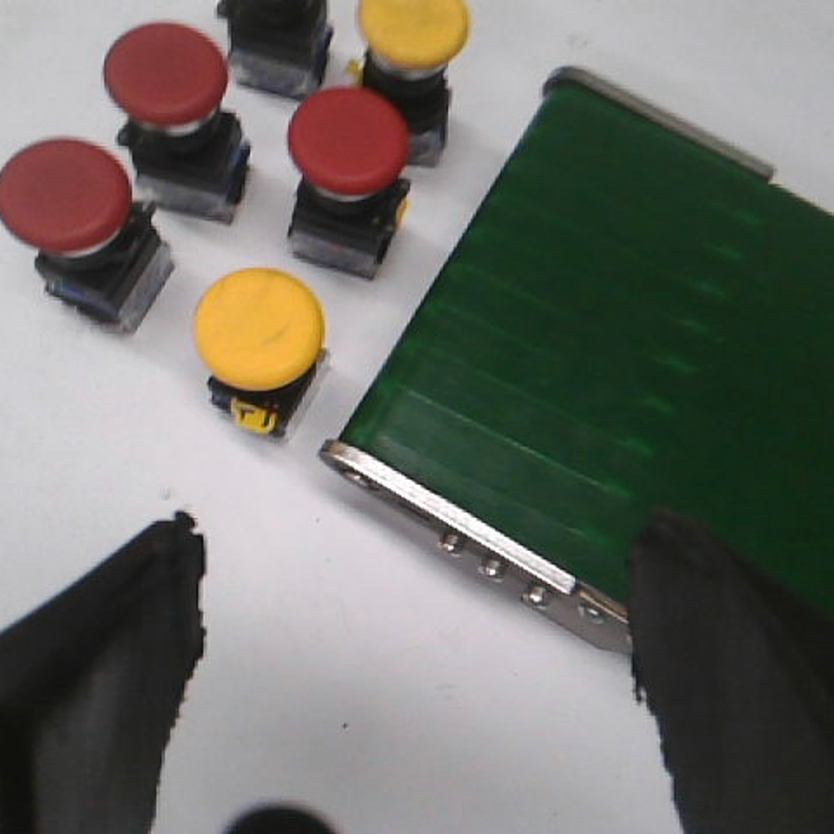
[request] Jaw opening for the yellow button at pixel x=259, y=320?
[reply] 4 centimeters
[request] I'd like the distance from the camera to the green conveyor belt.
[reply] 26 centimeters
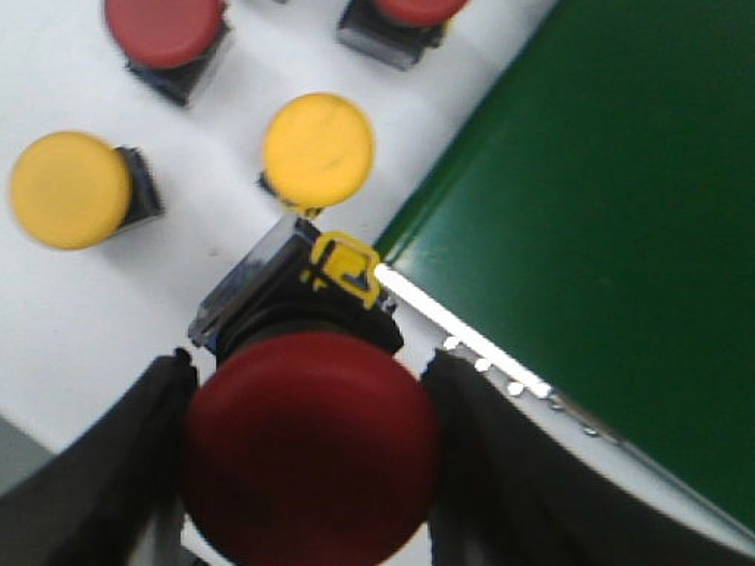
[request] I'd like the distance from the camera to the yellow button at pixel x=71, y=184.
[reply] 23 centimeters
